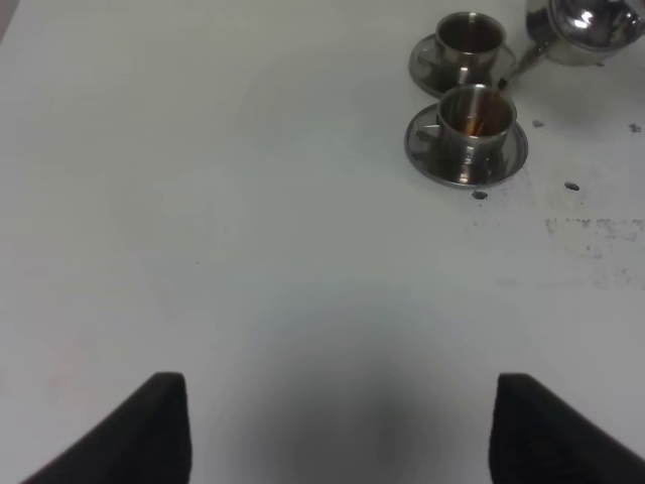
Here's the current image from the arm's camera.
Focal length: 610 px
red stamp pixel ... not visible
greater camera distance (the surface at (186, 109), the surface at (540, 407)) ... surface at (186, 109)
the teapot depth from viewpoint (mm) ... 379
